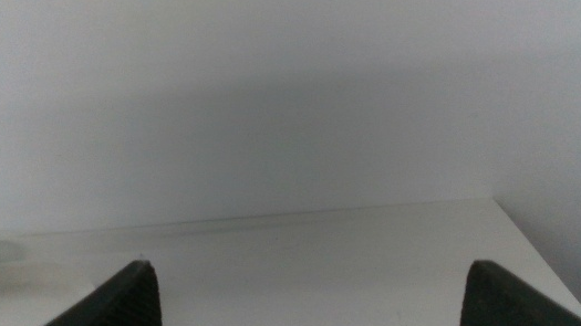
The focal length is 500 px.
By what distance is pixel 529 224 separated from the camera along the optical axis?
655 mm

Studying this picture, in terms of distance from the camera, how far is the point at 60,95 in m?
0.620

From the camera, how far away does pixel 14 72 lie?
2.008ft

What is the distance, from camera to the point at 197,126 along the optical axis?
2.059ft

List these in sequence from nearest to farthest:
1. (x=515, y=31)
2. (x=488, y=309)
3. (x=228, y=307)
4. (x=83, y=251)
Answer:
(x=488, y=309), (x=228, y=307), (x=515, y=31), (x=83, y=251)

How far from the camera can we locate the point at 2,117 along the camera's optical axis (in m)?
0.632

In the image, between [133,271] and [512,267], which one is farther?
[512,267]

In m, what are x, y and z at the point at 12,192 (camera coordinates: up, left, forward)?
(-0.040, 0.374, 0.666)

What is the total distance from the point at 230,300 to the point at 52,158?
33.1cm

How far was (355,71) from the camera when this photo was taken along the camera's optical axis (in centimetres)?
59.7

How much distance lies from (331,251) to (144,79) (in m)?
0.306

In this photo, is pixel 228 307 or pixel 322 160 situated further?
pixel 322 160

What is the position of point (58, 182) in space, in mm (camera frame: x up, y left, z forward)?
(-27, 309, 660)

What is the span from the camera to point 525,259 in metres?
0.505

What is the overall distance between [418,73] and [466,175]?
5.72 inches

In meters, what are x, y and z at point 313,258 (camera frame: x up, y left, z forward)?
(-0.105, -0.026, 0.550)

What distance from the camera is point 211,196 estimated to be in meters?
0.659

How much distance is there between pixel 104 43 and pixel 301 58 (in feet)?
0.776

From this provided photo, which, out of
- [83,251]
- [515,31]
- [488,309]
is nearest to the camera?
[488,309]

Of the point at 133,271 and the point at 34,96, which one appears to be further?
the point at 34,96

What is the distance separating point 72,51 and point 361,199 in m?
0.403

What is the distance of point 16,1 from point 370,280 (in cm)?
51.2

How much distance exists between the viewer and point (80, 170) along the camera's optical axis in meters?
0.653
